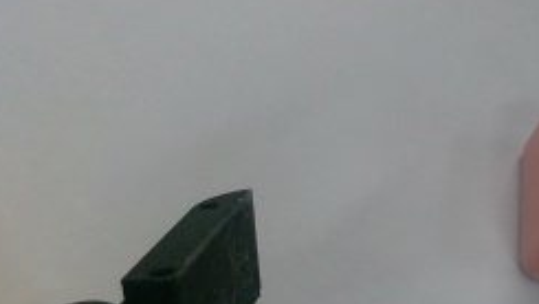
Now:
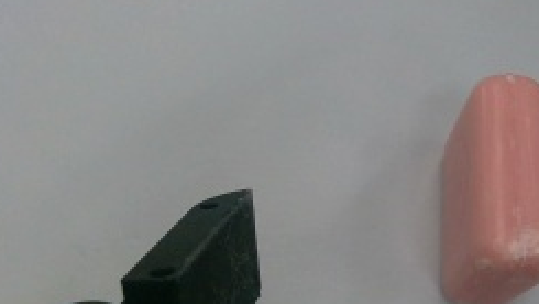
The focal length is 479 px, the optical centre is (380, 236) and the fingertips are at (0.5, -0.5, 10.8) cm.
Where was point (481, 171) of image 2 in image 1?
out of view
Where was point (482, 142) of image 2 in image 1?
out of view
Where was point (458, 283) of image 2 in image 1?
[537, 257]
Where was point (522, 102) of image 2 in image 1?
out of view
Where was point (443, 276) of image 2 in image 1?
[521, 253]
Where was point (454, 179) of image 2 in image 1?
[538, 168]
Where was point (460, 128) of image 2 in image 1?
out of view
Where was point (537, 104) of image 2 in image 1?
out of view
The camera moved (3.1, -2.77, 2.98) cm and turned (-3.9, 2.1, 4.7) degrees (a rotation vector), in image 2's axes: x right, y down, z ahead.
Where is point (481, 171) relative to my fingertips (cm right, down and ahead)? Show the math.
Same point in image 1: out of view, so can't triangulate
Depth by eye ≈ 16.2 cm
Right of the camera = (x - centre x) · depth / focal length = (481 - 380) · 16.2 / 479 = 3.4 cm
Down from the camera = (y - centre y) · depth / focal length = (171 - 236) · 16.2 / 479 = -2.2 cm
From the fingertips = (right, down, depth) - fingertips = (3.4, -2.2, 16.2) - (0.5, -0.5, 10.8) = (2.9, -1.7, 5.4) cm
Is that point where the fingertips would close? no
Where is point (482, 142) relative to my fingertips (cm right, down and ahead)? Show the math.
Same point in image 1: out of view, so can't triangulate
Depth by eye ≈ 16.6 cm
Right of the camera = (x - centre x) · depth / focal length = (482 - 380) · 16.6 / 479 = 3.5 cm
Down from the camera = (y - centre y) · depth / focal length = (142 - 236) · 16.6 / 479 = -3.3 cm
From the fingertips = (right, down, depth) - fingertips = (3.5, -3.3, 16.6) - (0.5, -0.5, 10.8) = (3.0, -2.8, 5.8) cm
Is that point where the fingertips would close? no
